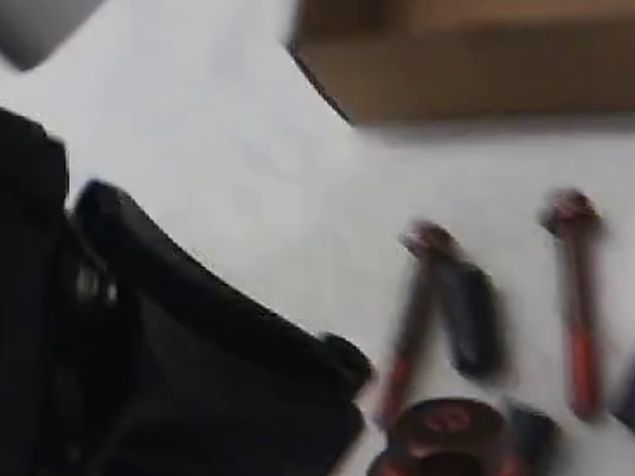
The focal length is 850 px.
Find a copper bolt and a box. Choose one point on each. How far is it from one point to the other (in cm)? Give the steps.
Copper bolt: at (571, 218), depth: about 29.5 cm
Box: at (583, 54), depth: about 28.4 cm
Gap across the image: about 5.3 cm
Depth gap = 29.5 - 28.4 = 1.1 cm
Distance = sqrt(gap across the image^2 + depth gap^2) = sqrt(5.3^2 + 1.1^2) = 5.4 cm
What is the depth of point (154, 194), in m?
0.38
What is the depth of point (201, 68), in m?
0.39
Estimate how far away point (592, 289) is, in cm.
29.4
